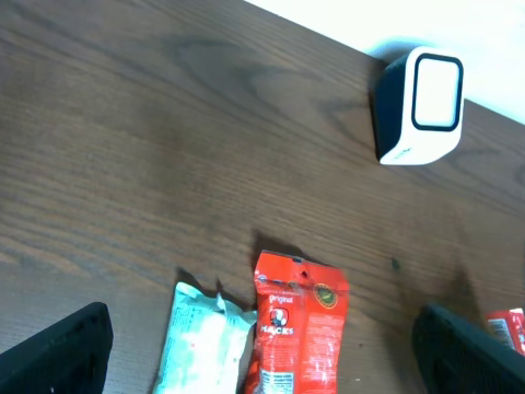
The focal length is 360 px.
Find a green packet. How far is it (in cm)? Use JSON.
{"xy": [209, 322], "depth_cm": 31.8}
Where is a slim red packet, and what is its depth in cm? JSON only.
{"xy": [509, 326], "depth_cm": 42.5}
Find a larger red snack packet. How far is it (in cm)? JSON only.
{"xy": [302, 286], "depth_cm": 35.4}
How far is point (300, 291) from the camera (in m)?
0.35
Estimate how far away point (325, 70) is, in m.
0.45
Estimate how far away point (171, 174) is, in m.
0.36
